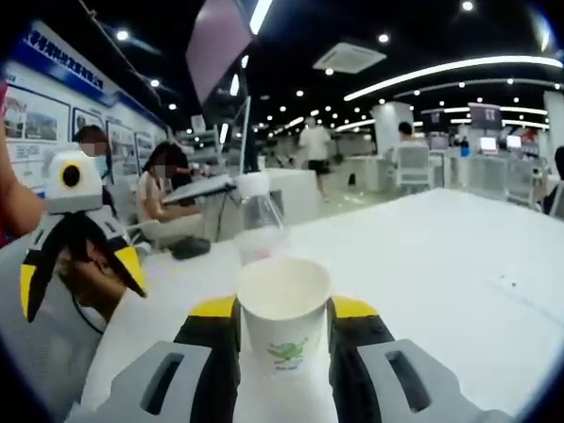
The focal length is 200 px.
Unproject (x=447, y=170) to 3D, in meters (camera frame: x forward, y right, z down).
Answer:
(2.523, 2.833, -0.706)

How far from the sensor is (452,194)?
0.636 meters

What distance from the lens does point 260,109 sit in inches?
177.67

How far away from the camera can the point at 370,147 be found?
466.4 centimetres

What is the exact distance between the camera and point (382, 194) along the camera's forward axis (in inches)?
144.91

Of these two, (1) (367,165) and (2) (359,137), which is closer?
(1) (367,165)

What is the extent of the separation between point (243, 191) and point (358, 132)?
17.436ft

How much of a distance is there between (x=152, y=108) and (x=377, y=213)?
4.616m

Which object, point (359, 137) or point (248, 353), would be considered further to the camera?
point (359, 137)

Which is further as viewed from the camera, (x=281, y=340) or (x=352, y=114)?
(x=352, y=114)

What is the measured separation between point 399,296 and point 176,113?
5353mm

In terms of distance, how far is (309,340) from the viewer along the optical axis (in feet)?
0.354

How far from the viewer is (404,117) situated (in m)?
4.102

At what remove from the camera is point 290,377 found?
123mm

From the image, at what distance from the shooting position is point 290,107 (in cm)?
464.1

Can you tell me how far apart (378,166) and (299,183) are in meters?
2.486

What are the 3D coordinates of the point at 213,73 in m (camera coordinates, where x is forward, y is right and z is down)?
(0.585, -0.256, -0.515)
